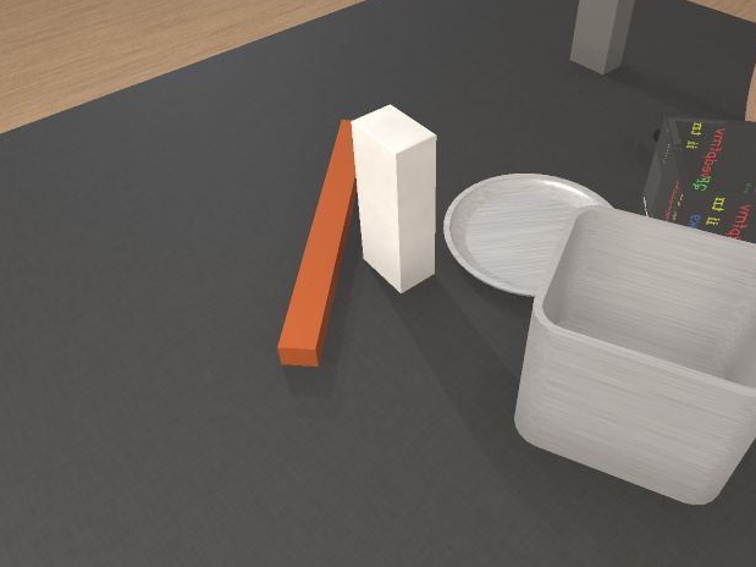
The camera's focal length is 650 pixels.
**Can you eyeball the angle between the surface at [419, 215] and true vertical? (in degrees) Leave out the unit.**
0

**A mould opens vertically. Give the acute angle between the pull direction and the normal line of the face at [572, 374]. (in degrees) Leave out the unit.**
90

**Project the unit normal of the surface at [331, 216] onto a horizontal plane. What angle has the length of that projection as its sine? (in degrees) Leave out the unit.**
0

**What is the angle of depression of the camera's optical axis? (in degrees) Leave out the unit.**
47

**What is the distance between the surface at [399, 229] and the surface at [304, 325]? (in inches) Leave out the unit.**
3.4

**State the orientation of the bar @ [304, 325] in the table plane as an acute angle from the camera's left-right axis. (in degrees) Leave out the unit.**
84

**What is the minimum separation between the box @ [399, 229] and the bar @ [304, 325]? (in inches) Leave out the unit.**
0.6

